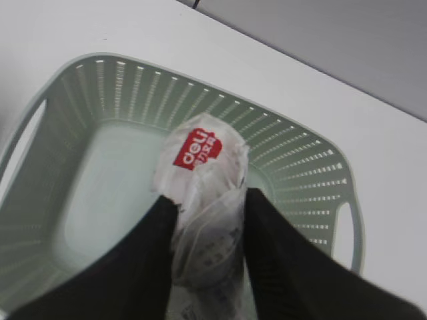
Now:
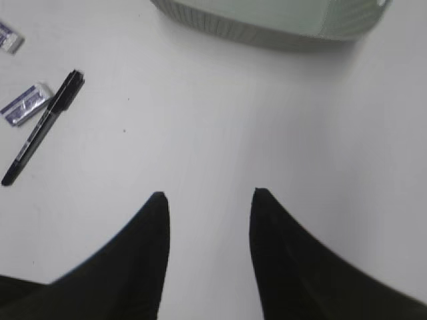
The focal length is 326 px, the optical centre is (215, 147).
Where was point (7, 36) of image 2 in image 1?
out of view
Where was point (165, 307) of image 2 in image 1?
out of view
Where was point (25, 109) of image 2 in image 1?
out of view
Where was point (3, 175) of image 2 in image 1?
out of view
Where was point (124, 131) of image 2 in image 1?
out of view
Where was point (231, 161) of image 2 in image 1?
out of view
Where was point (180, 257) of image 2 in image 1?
out of view
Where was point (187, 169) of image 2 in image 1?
out of view
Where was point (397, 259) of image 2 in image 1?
out of view
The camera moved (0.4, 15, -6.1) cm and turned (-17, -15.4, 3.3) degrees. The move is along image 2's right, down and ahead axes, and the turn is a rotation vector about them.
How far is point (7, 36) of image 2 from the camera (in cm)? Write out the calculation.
Same point in image 1: out of view, so can't triangulate
Depth ≈ 31.0 cm
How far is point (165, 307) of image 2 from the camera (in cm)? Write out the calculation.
Same point in image 1: out of view, so can't triangulate
Depth ≈ 35.8 cm
